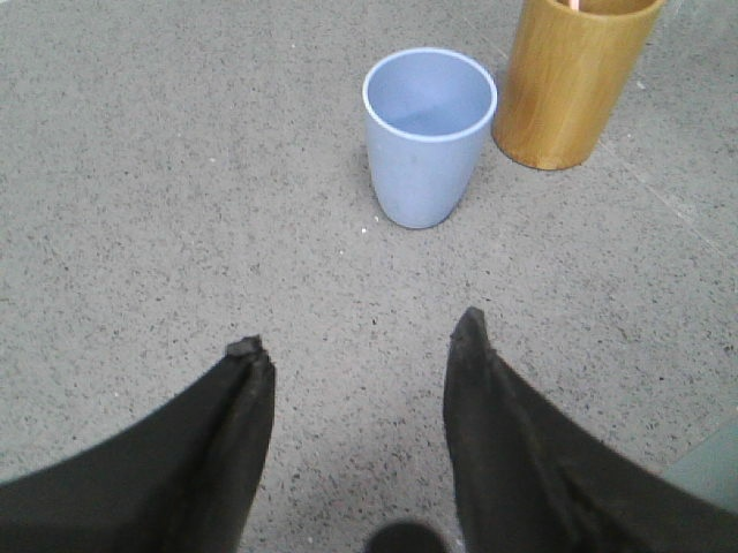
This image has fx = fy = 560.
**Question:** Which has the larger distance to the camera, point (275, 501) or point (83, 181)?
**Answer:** Point (83, 181).

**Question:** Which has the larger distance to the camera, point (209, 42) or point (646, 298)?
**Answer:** Point (209, 42).

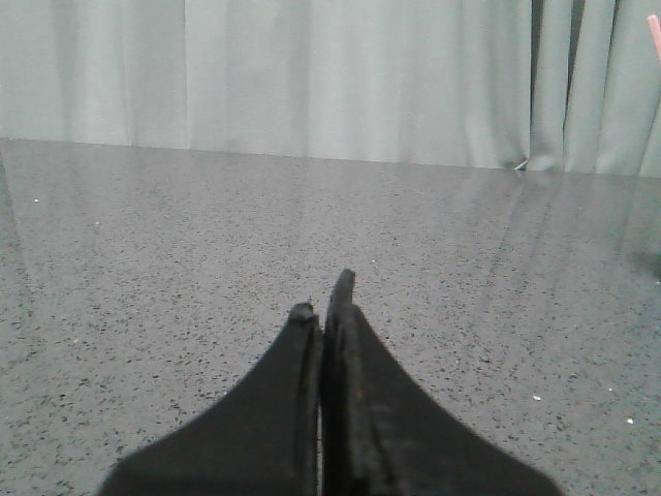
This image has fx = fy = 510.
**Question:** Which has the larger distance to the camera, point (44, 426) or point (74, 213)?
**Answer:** Point (74, 213).

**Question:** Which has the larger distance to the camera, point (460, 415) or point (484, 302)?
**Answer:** Point (484, 302).

